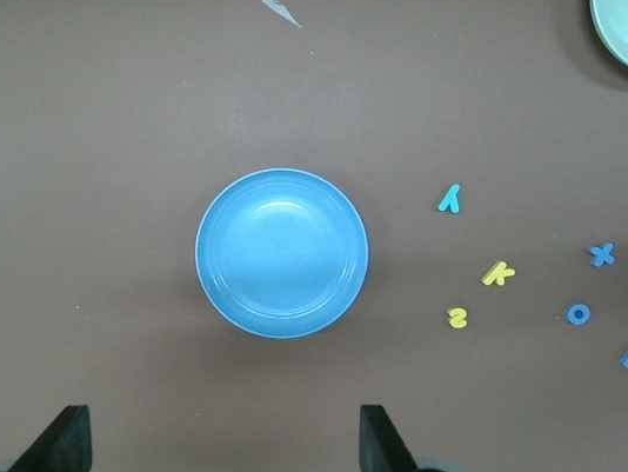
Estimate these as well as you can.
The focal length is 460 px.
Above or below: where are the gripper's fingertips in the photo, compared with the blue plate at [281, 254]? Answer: Below
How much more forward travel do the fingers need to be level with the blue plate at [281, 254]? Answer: 381 millimetres
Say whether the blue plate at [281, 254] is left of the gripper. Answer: No
